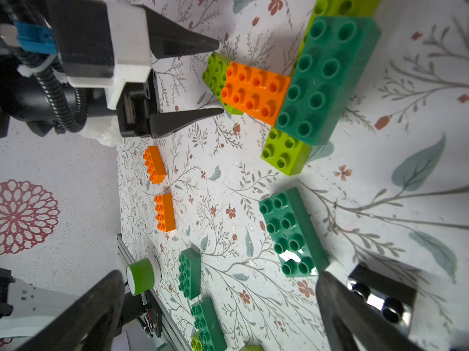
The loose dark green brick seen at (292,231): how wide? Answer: 3.5 cm
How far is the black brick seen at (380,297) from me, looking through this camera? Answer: 12.0 cm
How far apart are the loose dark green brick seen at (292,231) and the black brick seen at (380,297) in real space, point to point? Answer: 6.2 cm
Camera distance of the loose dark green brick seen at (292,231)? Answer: 16.1 cm
